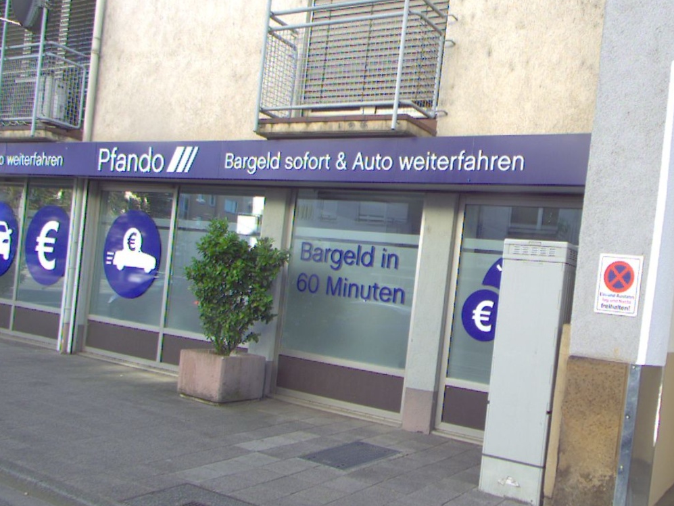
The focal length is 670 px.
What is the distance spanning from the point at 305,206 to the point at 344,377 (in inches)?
84.2

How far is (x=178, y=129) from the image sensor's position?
31.1 feet

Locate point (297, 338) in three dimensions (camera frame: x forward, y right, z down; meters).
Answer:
(8.26, -0.47, 1.01)

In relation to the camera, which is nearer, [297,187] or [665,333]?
[665,333]

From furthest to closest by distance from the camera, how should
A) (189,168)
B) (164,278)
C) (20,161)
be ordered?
(20,161), (164,278), (189,168)

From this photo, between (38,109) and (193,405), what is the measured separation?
212 inches

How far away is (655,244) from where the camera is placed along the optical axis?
428cm

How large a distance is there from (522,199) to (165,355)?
5.29 m

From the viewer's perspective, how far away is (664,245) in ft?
14.0

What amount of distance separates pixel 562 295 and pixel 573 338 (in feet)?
1.05

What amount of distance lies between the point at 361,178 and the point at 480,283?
5.24ft

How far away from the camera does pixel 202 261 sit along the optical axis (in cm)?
774

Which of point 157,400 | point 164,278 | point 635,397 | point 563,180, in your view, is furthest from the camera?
point 164,278

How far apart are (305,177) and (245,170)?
0.89m

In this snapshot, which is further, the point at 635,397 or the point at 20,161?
the point at 20,161

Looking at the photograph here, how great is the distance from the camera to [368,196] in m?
8.23

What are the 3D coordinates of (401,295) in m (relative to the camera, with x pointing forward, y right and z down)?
(7.15, 0.71, 0.45)

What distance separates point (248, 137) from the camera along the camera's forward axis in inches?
343

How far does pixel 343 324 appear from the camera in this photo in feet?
25.5

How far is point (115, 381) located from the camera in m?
8.50

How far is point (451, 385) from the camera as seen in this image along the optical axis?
21.9 ft

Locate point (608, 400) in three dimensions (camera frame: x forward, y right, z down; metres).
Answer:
(4.27, 1.84, 0.96)

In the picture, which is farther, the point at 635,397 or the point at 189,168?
the point at 189,168
